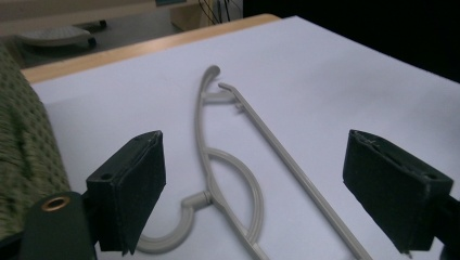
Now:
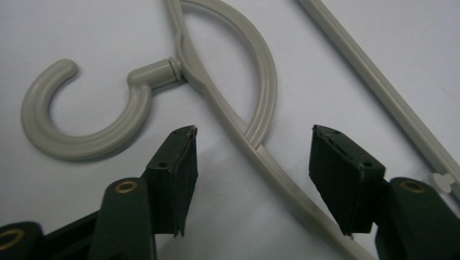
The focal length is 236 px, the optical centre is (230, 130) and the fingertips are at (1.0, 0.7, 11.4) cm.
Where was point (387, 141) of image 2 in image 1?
[330, 239]
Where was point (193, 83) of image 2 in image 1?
[216, 205]
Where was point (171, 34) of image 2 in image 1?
[204, 176]
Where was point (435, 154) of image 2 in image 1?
[354, 247]
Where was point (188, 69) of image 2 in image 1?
[213, 197]
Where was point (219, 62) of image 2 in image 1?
[231, 191]
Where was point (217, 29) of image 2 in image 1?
[229, 171]
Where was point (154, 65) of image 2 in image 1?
[195, 194]
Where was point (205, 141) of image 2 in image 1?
[224, 245]
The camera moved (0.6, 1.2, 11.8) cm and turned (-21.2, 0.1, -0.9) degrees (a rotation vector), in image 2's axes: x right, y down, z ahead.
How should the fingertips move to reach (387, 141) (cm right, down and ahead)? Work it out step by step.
In image 1: (330, 239)
Lens distortion: small
With the camera's turn undone = (330, 239) rotated by (21.2, -0.1, 0.9) degrees = (319, 146)
Parallax in x = 319 − 387 = -68 px
Pixels from centre = 319 − 230 = 89 px
Depth = (focal length × move right − pixels from centre × move ahead) ÷ parallax = (236 × 0.6 − 89 × 11.8) ÷ (-68) = (141.6 − 1050.2) ÷ (-68) = -908.6 ÷ (-68) = 13.4 cm
Right of the camera = (x − centre x) × depth ÷ focal length = (387 − 230) × 13.4 ÷ 236 = 8.9 cm
Down from the camera = (y − centre y) × depth ÷ focal length = (141 − 130) × 13.4 ÷ 236 = 0.6 cm
From the fingertips = (right, down, depth) − fingertips = (8.9, 0.6, 13.4) − (1.0, 0.7, 11.4) = (7.9, -0.1, 2.0) cm
If I closed now, would that point be between the fingertips? no
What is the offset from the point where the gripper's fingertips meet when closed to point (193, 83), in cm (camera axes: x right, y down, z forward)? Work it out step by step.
In image 1: (216, 205)
Lens distortion: small
With the camera's turn undone = (216, 205) rotated by (21.2, -0.1, 0.9) degrees = (216, 115)
Parallax in y = 115 − 83 = 32 px
Pixels from centre = 115 − 130 = -15 px
Depth = (focal length × move down − pixels from centre × move ahead) ÷ parallax = (236 × 1.2 − (-15) × 11.8) ÷ 32 = (283.2 − (-177)) ÷ 32 = 460.2 ÷ 32 = 14.4 cm
Right of the camera = (x − centre x) × depth ÷ focal length = (193 − 230) × 14.4 ÷ 236 = -2.3 cm
Down from the camera = (y − centre y) × depth ÷ focal length = (83 − 130) × 14.4 ÷ 236 = -2.9 cm
From the fingertips = (right, down, depth) − fingertips = (-2.3, -2.9, 14.4) − (1.0, 0.7, 11.4) = (-3.3, -3.6, 3.0) cm
If I closed now, would that point be between the fingertips? no
